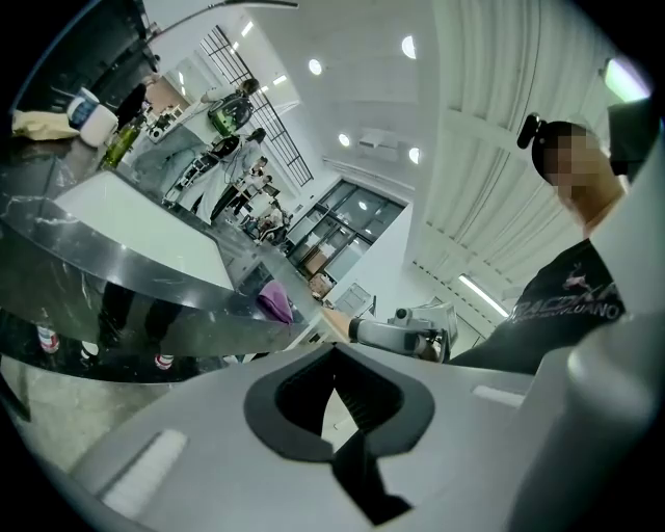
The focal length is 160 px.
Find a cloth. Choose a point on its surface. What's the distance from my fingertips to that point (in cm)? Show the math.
Where the fingertips would meet: at (342, 339), depth ~ 11.0 cm
Cloth: at (275, 302), depth ~ 43.9 cm
Ahead = object depth - fingertip depth = 43.9 - 11.0 = 32.9 cm
Right of the fingertips ~ -16.9 cm
Down from the fingertips ~ 5.1 cm
Total distance = sqrt(ahead**2 + right**2 + down**2) = sqrt(32.9**2 + (-16.9)**2 + 5.1**2) = 37.3 cm
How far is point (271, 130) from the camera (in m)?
4.204
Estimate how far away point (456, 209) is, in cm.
178.0
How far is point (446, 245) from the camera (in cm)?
247.6
